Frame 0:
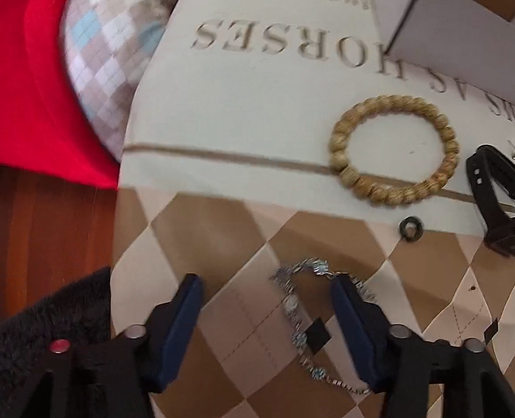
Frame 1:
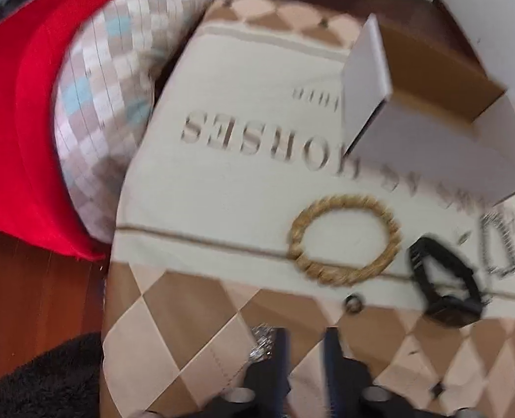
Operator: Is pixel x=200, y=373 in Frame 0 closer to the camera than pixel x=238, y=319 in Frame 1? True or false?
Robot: True.
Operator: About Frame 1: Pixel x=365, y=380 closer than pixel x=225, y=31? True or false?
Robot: True.
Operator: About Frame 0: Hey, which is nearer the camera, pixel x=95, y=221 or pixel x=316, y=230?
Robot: Pixel x=316, y=230.
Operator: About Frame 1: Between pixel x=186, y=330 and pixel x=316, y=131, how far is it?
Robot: 17.8 cm.
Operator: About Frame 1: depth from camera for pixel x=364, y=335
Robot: 17.5 cm.
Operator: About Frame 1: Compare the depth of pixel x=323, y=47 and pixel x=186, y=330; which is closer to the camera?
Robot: Pixel x=186, y=330.
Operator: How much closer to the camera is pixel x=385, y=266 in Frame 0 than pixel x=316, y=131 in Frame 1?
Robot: 11.6 cm.
